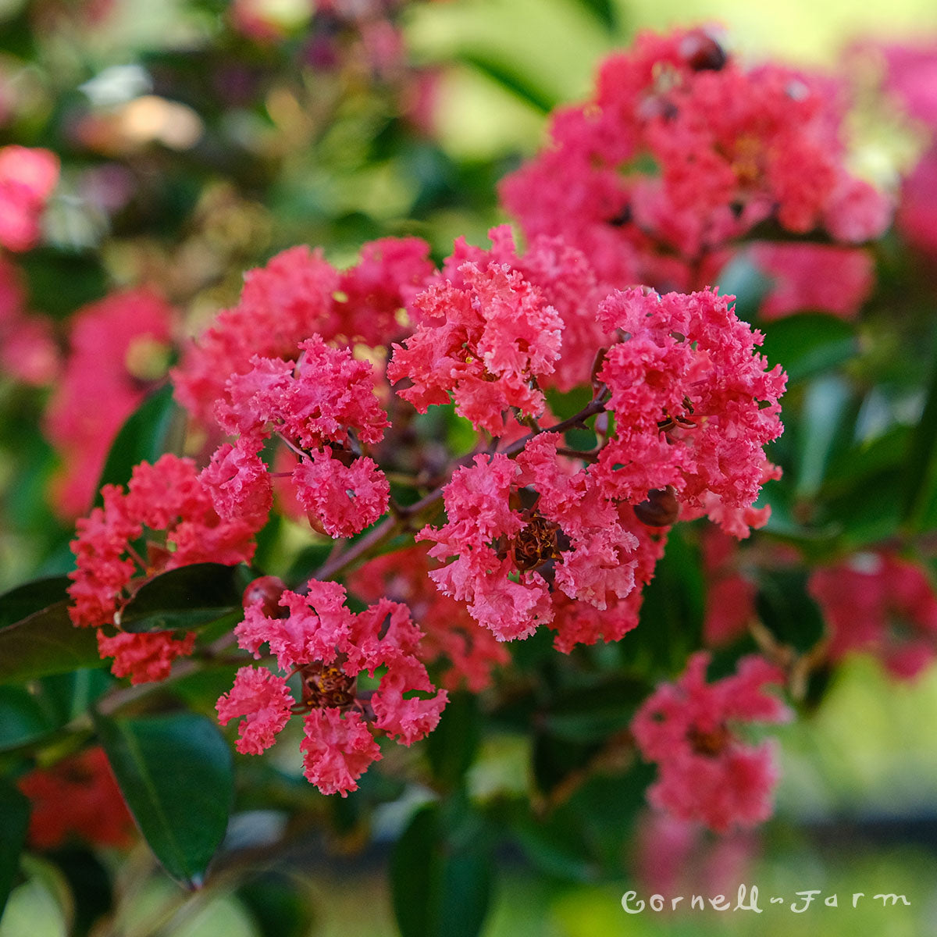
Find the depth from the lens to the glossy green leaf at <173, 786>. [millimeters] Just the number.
256
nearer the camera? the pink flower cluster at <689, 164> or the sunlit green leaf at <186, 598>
sunlit green leaf
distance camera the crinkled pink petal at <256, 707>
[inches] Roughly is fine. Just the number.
9
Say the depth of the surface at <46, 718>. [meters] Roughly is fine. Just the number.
0.28
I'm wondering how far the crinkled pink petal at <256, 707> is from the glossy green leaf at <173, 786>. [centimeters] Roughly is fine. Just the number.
4
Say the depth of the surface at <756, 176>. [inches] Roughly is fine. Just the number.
12
